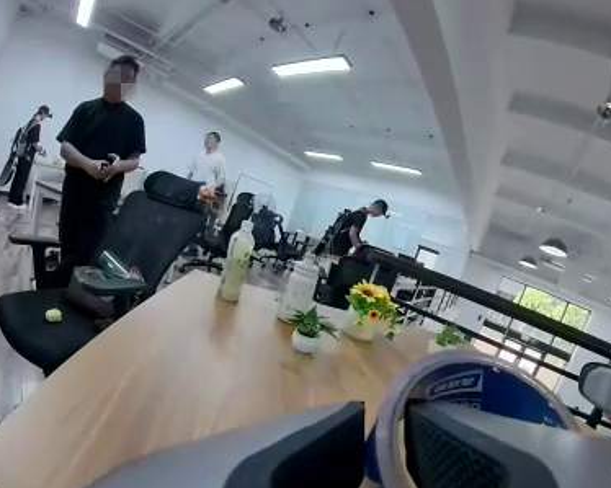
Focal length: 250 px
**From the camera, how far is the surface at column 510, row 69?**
2.01 metres

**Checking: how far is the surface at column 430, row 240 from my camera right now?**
5.07 metres

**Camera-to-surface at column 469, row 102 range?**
1.51 metres

